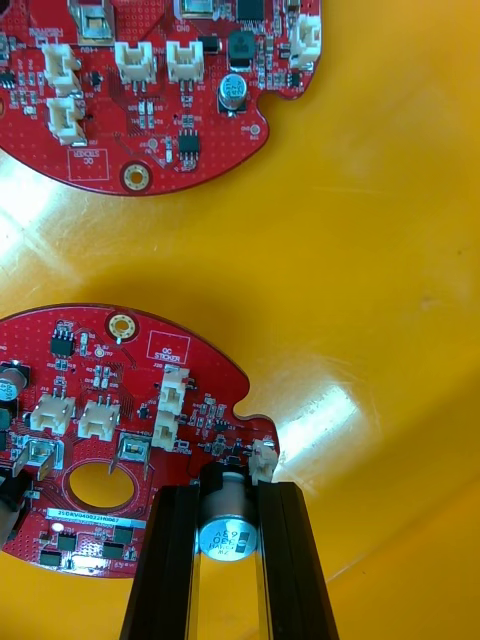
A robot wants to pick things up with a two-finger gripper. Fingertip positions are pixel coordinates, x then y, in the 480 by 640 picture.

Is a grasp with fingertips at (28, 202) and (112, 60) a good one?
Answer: No

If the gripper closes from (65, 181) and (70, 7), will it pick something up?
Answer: Yes

